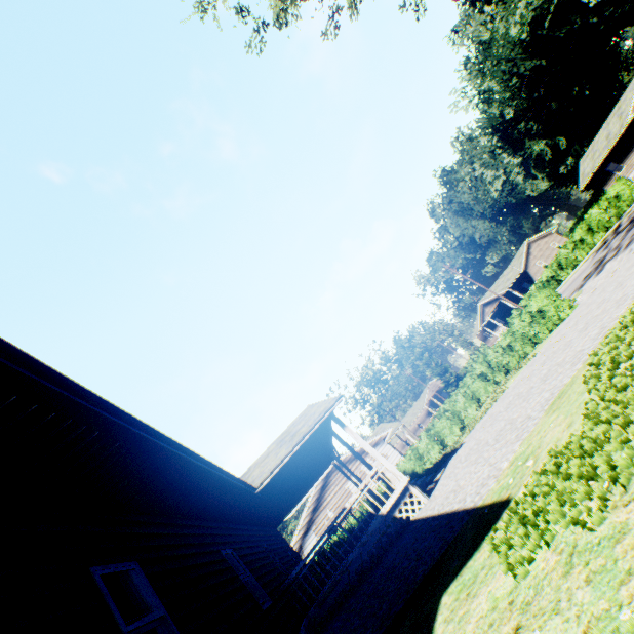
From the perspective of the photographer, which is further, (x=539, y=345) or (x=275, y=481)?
(x=539, y=345)

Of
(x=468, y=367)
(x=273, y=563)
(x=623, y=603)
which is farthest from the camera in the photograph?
(x=468, y=367)

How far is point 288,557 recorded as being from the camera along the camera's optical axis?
14890 millimetres

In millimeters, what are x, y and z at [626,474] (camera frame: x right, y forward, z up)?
(2416, 2559, -1234)

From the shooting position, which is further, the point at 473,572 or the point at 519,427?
the point at 519,427

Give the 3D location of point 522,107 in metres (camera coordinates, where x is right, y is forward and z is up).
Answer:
(30.71, 49.48, 31.25)

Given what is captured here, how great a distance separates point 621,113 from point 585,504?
172 feet

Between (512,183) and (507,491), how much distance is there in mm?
93648

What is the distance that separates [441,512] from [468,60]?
276 ft

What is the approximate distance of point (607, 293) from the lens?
1219 cm

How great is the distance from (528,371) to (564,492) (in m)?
13.5

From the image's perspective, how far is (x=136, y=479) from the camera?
5.13 metres

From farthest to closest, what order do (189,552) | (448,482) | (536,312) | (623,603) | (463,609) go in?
(536,312) → (448,482) → (189,552) → (463,609) → (623,603)

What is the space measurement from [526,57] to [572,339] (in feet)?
171

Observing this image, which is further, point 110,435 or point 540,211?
point 540,211

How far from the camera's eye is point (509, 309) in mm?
55311

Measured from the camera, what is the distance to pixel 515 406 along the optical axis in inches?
403

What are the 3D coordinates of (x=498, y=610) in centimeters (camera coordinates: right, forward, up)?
(157, 282, -255)

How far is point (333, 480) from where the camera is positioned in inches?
1009

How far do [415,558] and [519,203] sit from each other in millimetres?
92783

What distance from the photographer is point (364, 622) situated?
5968 mm

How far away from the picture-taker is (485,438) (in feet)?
34.1

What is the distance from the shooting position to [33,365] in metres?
2.83
